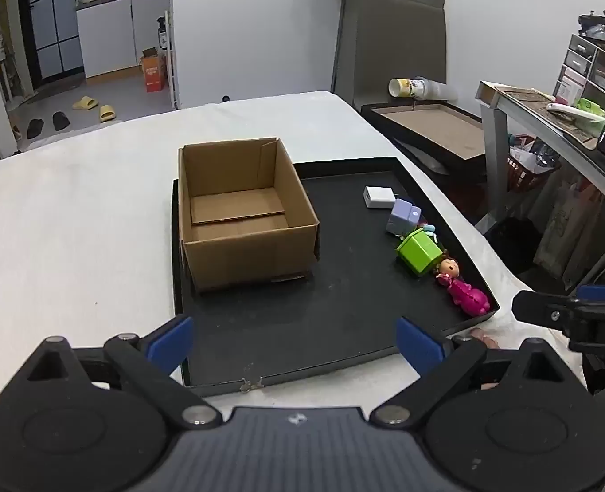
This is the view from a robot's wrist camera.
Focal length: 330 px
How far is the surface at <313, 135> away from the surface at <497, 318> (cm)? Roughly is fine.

Approximately 54 cm

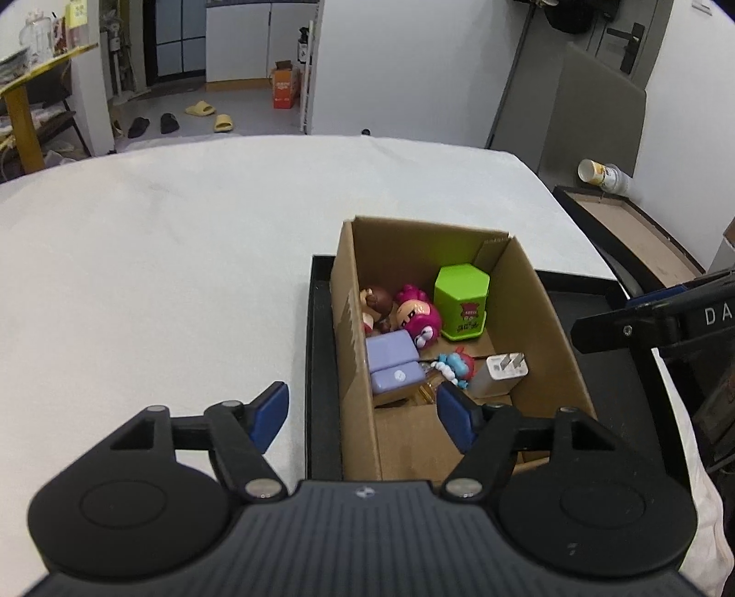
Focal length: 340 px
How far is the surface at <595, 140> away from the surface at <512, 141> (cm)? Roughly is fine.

Approximately 77 cm

